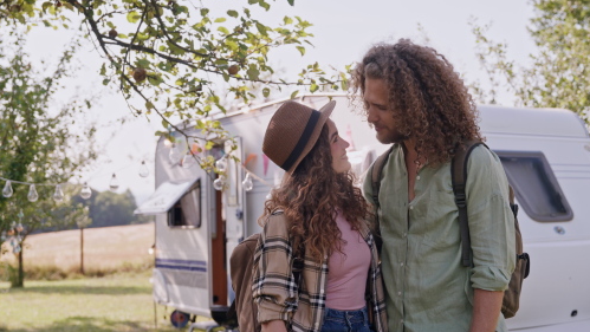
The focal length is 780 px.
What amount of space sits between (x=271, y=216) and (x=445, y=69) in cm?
69

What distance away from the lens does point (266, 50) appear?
411cm

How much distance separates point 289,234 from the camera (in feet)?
7.59

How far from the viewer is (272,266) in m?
2.27

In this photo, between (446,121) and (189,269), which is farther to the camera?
(189,269)

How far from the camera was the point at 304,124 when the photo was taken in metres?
2.41

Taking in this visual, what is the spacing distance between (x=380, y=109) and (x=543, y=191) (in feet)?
12.8

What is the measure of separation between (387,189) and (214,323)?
20.7 feet

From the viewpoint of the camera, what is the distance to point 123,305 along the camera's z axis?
44.0 ft

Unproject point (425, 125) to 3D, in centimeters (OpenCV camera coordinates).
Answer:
(38, -12, 229)

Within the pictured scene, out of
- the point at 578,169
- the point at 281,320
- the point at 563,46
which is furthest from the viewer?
the point at 563,46

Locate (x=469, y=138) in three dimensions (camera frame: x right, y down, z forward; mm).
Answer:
(530, -82, 2346)

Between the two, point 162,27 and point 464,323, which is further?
point 162,27

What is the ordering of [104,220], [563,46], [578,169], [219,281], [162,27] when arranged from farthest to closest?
[104,220]
[563,46]
[219,281]
[578,169]
[162,27]

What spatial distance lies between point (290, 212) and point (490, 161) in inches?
24.0

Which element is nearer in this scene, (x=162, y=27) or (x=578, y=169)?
(x=162, y=27)

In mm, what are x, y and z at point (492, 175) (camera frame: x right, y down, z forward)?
(573, 27, 2246)

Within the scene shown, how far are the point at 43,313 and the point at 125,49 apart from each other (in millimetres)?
9633

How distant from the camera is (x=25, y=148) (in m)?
9.08

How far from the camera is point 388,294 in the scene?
2.42m

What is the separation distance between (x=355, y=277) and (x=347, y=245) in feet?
0.34

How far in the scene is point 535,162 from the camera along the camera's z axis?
19.6 ft

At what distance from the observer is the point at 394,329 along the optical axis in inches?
93.5
